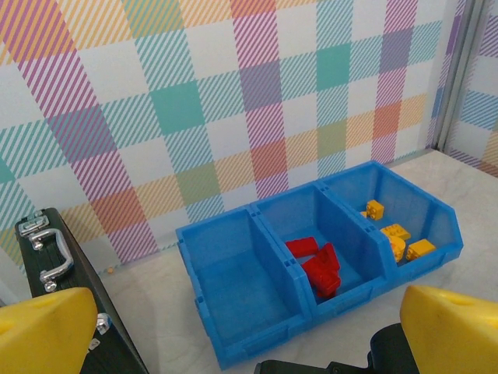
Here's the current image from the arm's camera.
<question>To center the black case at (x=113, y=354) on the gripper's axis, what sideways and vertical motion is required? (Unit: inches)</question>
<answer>left 5.8 inches, down 9.6 inches</answer>
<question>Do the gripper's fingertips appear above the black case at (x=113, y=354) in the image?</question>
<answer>yes</answer>
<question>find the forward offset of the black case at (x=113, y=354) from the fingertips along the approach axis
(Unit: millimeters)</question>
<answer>157 millimeters</answer>
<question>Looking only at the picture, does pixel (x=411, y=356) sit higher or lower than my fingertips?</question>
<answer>lower</answer>
